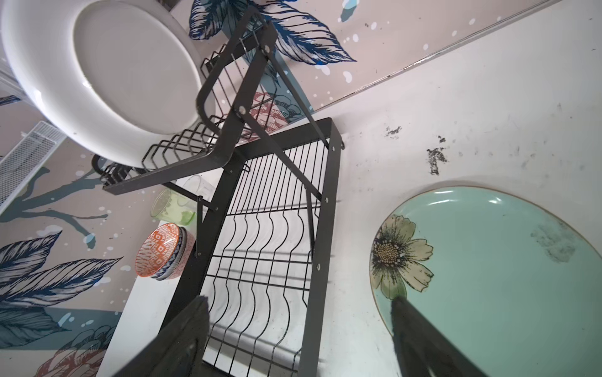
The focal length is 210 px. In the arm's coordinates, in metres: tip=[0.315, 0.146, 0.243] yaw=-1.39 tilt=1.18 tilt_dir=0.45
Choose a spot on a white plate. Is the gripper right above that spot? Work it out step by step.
White plate: pixel (105, 60)
Going straight down, the gripper lands at: (402, 334)
Offset right in the image ≈ -0.161 m
Offset up in the image ≈ 0.206 m
Image right, in the arm's axes = (cos(yaw), sin(yaw)) = (cos(-1.39), sin(-1.39)) = (0.180, -0.984)
Image up, in the arm's axes = (-sin(yaw), cos(yaw)) = (0.984, 0.180)
Move = offset right * image right + offset up * image up = -0.161 * (0.180, -0.984) + 0.206 * (0.984, 0.180) = (0.174, 0.196) m
New position = tip + move = (0.315, 0.146) + (0.174, 0.196) = (0.489, 0.342) m
Distance to move = sqrt(0.174^2 + 0.196^2) = 0.262 m
Lined up (within 0.02 m)? 0.262 >= 0.02, so no
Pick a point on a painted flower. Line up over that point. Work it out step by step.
Painted flower: pixel (398, 252)
Going straight down, the gripper lands at: (402, 334)
Offset right in the image ≈ 0.021 m
Offset up in the image ≈ 0.083 m
Image right, in the arm's axes = (cos(yaw), sin(yaw)) = (cos(-1.39), sin(-1.39)) = (0.180, -0.984)
Image up, in the arm's axes = (-sin(yaw), cos(yaw)) = (0.984, 0.180)
Move = offset right * image right + offset up * image up = 0.021 * (0.180, -0.984) + 0.083 * (0.984, 0.180) = (0.085, -0.006) m
New position = tip + move = (0.315, 0.146) + (0.085, -0.006) = (0.400, 0.140) m
Distance to move = sqrt(0.085^2 + (-0.006)^2) = 0.085 m
Already lined up (within 0.02 m)? 0.085 >= 0.02, so no
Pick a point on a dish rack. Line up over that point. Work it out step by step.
Dish rack: pixel (258, 266)
Going straight down, the gripper lands at: (402, 334)
Offset right in the image ≈ -0.224 m
Offset up in the image ≈ 0.106 m
Image right, in the arm's axes = (cos(yaw), sin(yaw)) = (cos(-1.39), sin(-1.39)) = (0.180, -0.984)
Image up, in the arm's axes = (-sin(yaw), cos(yaw)) = (0.984, 0.180)
Move = offset right * image right + offset up * image up = -0.224 * (0.180, -0.984) + 0.106 * (0.984, 0.180) = (0.064, 0.239) m
New position = tip + move = (0.315, 0.146) + (0.064, 0.239) = (0.379, 0.385) m
Distance to move = sqrt(0.064^2 + 0.239^2) = 0.247 m
Already lined up (within 0.02 m)? 0.247 >= 0.02, so no
